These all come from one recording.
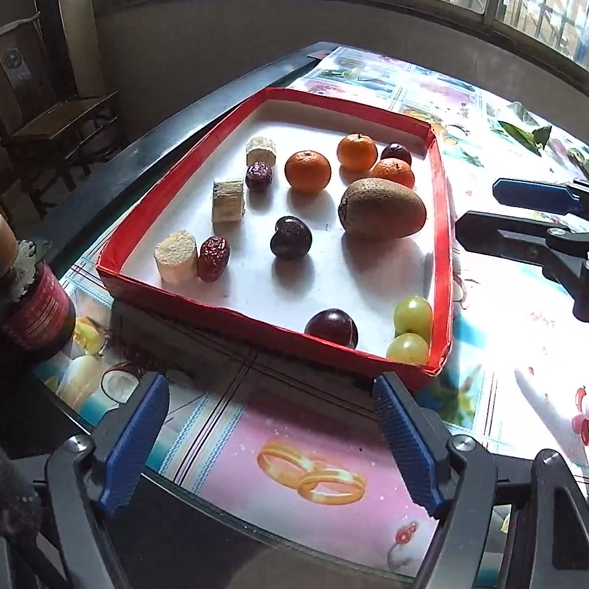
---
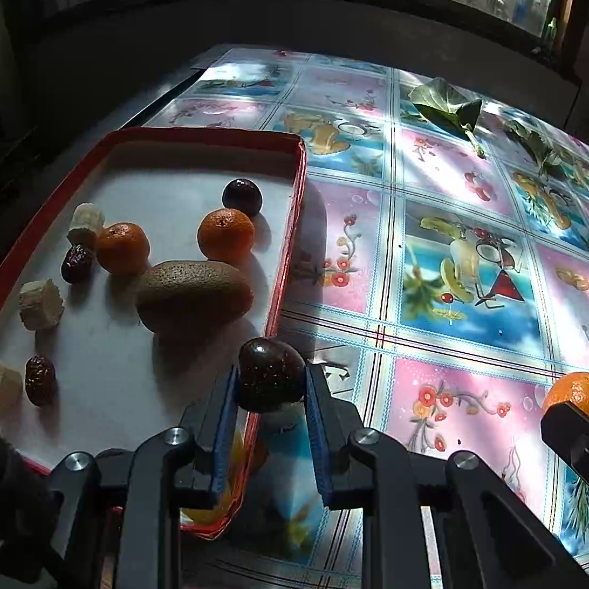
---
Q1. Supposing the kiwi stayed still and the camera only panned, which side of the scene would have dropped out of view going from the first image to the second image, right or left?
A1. left

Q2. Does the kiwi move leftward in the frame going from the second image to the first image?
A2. no

